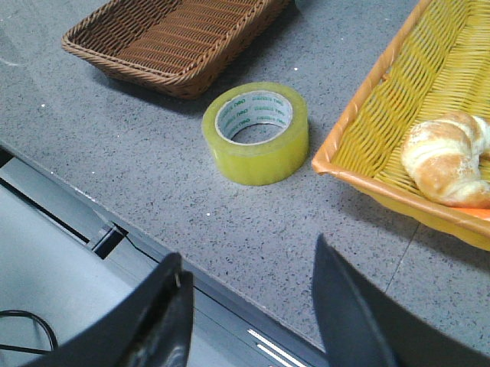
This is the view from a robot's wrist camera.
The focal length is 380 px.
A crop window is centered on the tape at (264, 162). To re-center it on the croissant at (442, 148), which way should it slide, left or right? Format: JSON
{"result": "right"}
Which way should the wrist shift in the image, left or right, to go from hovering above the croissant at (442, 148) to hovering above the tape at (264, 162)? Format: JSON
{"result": "left"}
